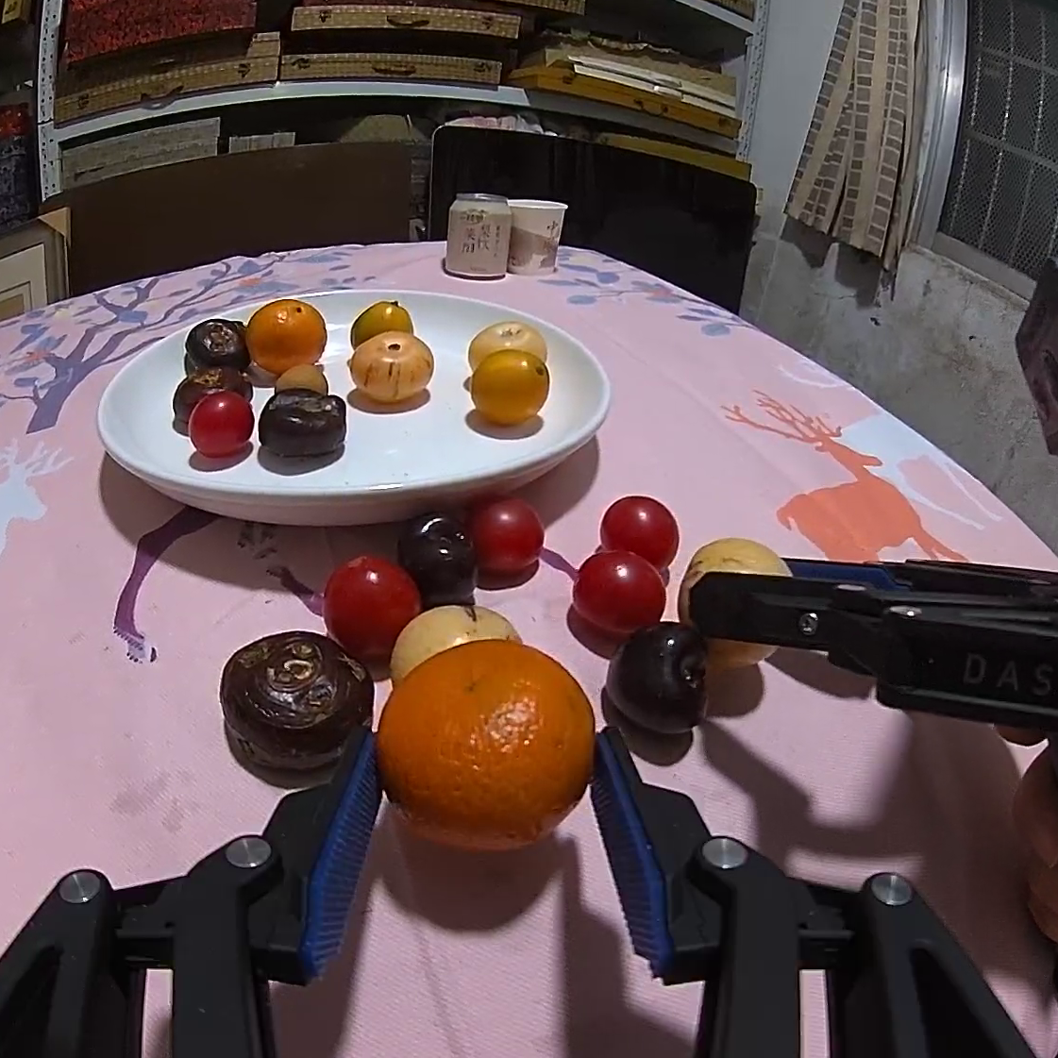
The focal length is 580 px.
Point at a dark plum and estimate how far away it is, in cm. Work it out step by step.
Position in the image: (659, 678)
Opposite edges: (655, 732), (658, 624)
Apparent size = √((658 - 655)² + (732 - 624)²) = 108 px
Actual size ≈ 3.1 cm
Distance = focal length × actual size / apparent size = 580 × 3.1 / 108 = 16.6 cm
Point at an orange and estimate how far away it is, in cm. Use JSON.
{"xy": [486, 741], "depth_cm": 10.3}
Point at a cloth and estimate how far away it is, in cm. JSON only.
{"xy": [22, 734], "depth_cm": 13.8}
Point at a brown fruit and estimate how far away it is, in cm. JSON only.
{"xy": [295, 698], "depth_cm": 14.2}
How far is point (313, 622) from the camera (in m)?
0.189
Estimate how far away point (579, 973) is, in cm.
11.5
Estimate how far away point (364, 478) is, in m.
0.237
